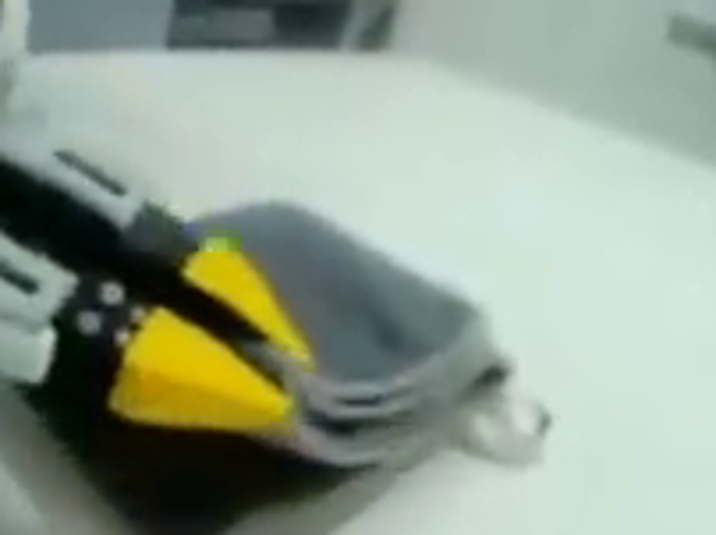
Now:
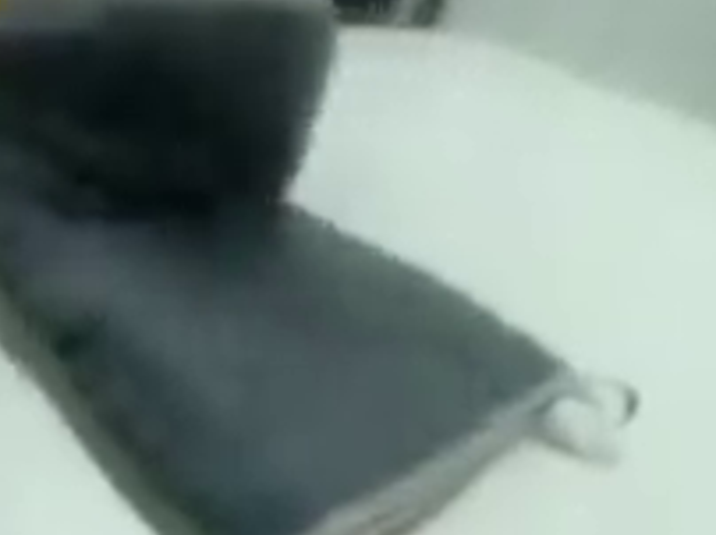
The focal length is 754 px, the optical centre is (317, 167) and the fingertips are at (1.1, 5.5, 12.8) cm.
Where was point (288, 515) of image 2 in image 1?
[220, 509]
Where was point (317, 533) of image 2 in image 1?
[246, 525]
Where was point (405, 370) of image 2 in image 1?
[347, 372]
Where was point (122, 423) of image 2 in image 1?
[70, 421]
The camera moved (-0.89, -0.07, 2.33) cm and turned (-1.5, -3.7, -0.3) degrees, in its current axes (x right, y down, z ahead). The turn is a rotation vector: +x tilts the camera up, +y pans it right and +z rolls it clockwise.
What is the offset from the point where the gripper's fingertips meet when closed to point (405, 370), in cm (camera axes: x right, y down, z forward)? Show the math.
In image 1: (347, 372)
Lens distortion: too large to triangulate
Estimated depth ~ 27.9 cm
Right of the camera ~ 3.4 cm
Down from the camera ~ 7.8 cm
Offset = (right, down, depth) - fingertips = (3.4, 7.8, 27.9) - (1.1, 5.5, 12.8) = (2.3, 2.3, 15.1) cm
Between the fingers? no
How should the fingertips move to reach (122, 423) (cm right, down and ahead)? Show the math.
In image 1: (70, 421)
Lens distortion: too large to triangulate
Estimated depth ~ 23.8 cm
Right of the camera ~ -6.6 cm
Down from the camera ~ 8.7 cm
Offset = (right, down, depth) - fingertips = (-6.6, 8.7, 23.8) - (1.1, 5.5, 12.8) = (-7.7, 3.2, 11.0) cm
Between the fingers? no
